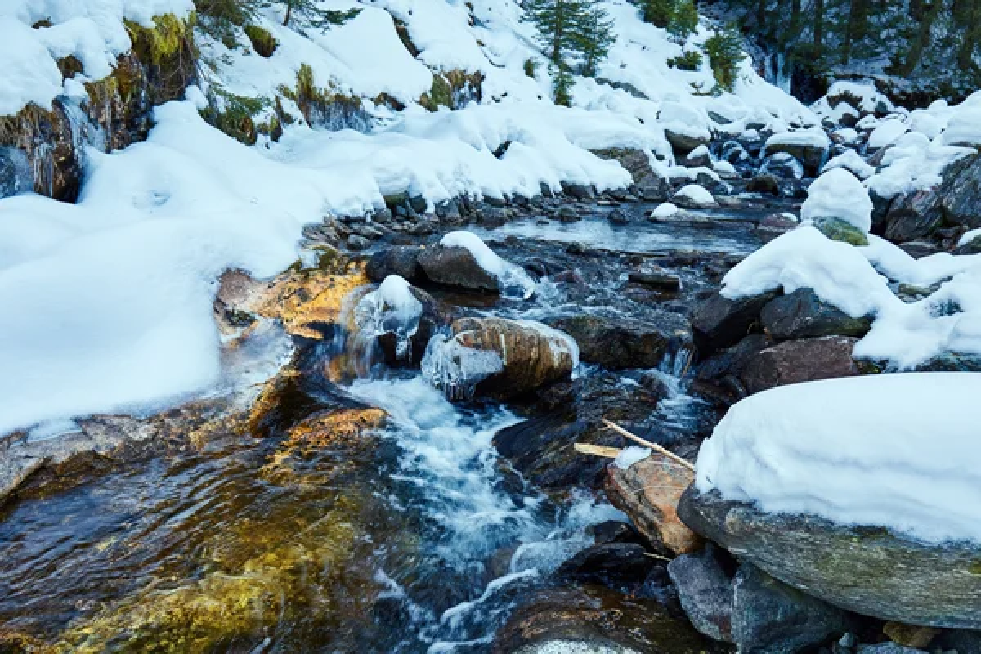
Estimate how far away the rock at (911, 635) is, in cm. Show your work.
Edge pixels: (882, 627), (938, 635)
Actual span ≈ 22.3 cm
Apparent span = √((938 - 882)² + (635 - 627)²) = 57 px
Focal length ≈ 540 px
Depth = focal length × actual span / apparent span = 540 × 22.3 / 57 = 211.3 cm
